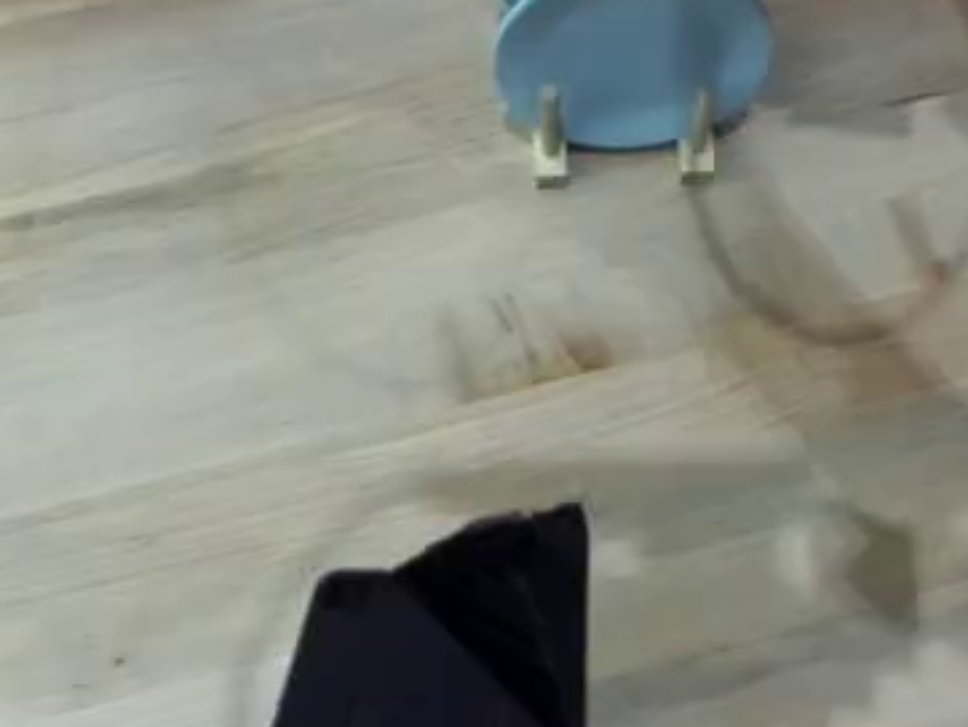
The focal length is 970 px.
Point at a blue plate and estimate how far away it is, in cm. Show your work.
Location: (635, 44)
Endpoints: (495, 61), (768, 65)
Size in the image = √((768 − 495)² + (65 − 61)²) = 273 px
True size ≈ 11.2 cm
Depth = focal length × true size / size in the image = 970 × 11.2 / 273 = 39.8 cm
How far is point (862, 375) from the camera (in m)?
0.46
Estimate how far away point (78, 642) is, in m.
0.44
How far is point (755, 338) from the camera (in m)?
0.46
